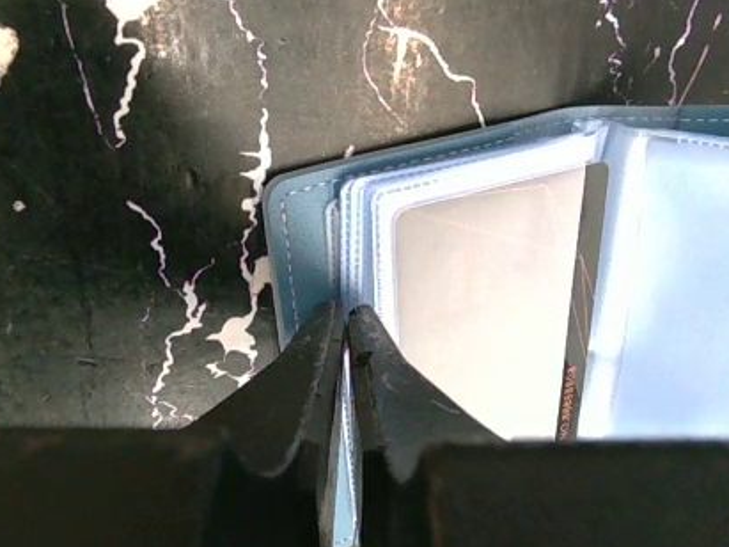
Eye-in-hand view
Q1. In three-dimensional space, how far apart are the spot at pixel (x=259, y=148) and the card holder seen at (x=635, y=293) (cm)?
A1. 10.3 cm

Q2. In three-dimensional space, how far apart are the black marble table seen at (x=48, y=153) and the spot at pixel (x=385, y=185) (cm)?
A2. 6.2 cm

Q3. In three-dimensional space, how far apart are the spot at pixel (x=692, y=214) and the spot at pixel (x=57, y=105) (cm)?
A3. 13.2 cm

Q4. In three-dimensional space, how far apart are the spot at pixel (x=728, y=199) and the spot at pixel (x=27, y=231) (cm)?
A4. 14.0 cm

